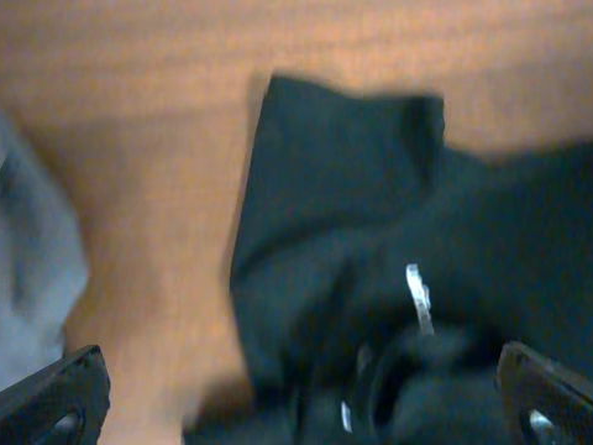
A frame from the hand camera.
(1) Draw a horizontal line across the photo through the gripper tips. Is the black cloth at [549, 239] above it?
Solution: yep
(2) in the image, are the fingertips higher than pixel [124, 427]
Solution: yep
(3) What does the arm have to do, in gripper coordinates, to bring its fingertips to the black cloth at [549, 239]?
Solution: right 18.1 cm, down 6.9 cm, forward 19.0 cm
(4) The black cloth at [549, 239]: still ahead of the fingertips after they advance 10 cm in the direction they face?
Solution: yep
